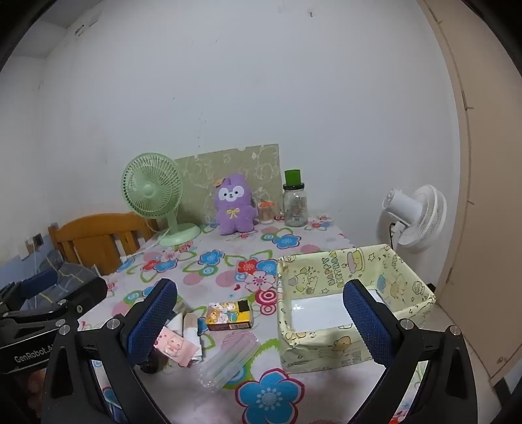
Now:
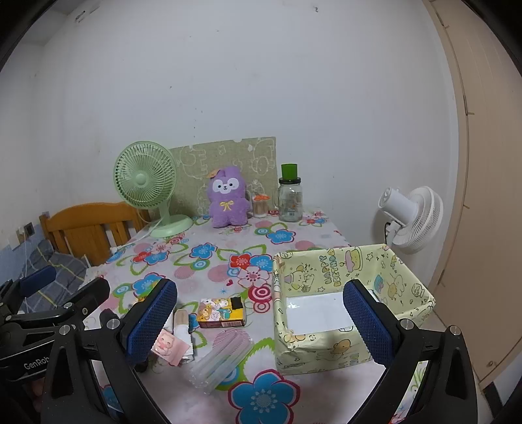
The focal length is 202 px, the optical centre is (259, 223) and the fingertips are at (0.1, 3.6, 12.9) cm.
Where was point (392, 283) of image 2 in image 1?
[394, 283]
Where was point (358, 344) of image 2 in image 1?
[358, 342]
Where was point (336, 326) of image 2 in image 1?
[335, 324]
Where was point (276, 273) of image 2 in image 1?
[279, 276]
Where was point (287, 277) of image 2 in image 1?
[291, 280]
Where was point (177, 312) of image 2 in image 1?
[187, 316]
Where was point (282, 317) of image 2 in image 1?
[284, 316]
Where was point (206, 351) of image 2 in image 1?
[214, 352]
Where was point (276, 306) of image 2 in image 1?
[279, 307]
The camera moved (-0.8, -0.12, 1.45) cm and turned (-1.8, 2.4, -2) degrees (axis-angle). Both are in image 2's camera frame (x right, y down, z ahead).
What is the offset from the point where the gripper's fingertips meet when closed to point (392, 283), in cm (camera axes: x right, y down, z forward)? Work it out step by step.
Same point in image 1: (394, 283)
Lens distortion: large, but it has little effect on this depth
With the camera's turn undone = (394, 283) rotated by (1.8, -2.4, 2) degrees = (379, 279)
Disparity in x = 379 − 392 = -13 px
Pixels from centre = 379 − 259 = 120 px
Depth = (focal length × move right − pixels from centre × move ahead) ÷ disparity = (202 × (-0.8) − 120 × 1.45) ÷ (-13) = (-161.6 − 174) ÷ (-13) = -335.6 ÷ (-13) = 25.8 cm
Right of the camera ≈ 21.0 cm
Down from the camera ≈ 9.5 cm
Offset = (right, down, depth) − fingertips = (21.0, 9.5, 25.8) − (0.1, 3.6, 12.9) = (20.9, 5.9, 12.9) cm
Would the fingertips close on that exact spot? no
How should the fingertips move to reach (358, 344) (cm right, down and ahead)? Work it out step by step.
Same point in image 1: (358, 342)
Lens distortion: too large to triangulate
Depth ≈ 16.0 cm
Right of the camera ≈ 10.0 cm
Down from the camera ≈ 12.3 cm
Offset = (right, down, depth) − fingertips = (10.0, 12.3, 16.0) − (0.1, 3.6, 12.9) = (9.9, 8.7, 3.1) cm
Would the fingertips close on that exact spot? no
